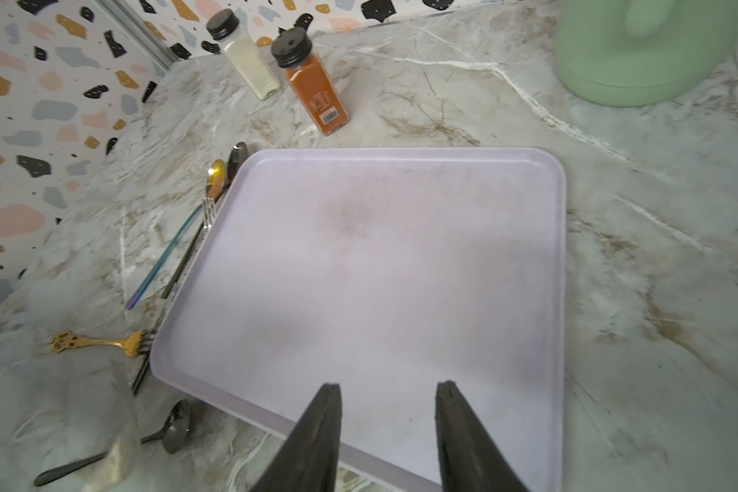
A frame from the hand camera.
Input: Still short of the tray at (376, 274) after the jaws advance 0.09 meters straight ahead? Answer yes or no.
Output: Yes
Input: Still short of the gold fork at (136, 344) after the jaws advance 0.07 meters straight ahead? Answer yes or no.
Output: Yes
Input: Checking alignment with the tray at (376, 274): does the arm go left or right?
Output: I'm going with left.
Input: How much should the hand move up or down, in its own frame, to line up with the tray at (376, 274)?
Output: Move 66 millimeters down.
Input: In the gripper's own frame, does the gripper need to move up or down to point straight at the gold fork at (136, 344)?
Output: It's down.
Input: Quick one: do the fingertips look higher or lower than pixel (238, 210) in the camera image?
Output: The fingertips are lower in the camera image.
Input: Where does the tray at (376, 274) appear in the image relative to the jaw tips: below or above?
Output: The tray at (376, 274) appears above the jaw tips in the image.
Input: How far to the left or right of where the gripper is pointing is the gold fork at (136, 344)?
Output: Probably 288 millimeters to the left.
